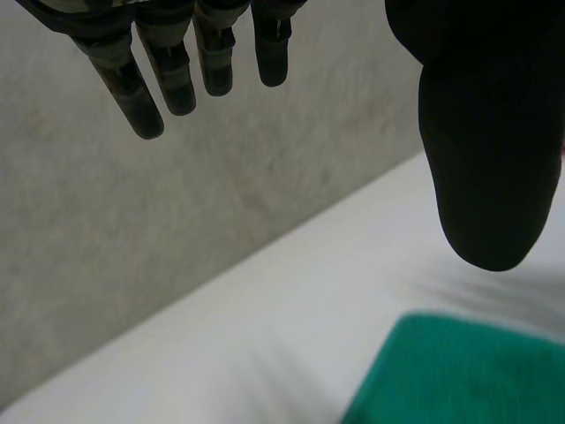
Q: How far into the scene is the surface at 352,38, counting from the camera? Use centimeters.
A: Maybe 79.2 centimeters.
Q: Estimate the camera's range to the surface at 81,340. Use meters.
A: 0.649 meters, roughly.
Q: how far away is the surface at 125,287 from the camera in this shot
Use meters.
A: About 0.668 meters.
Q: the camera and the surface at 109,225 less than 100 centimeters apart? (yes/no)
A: yes
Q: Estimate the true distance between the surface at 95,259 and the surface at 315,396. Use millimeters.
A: 508 millimeters
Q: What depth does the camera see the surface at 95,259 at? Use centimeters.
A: Approximately 64.2 centimeters.
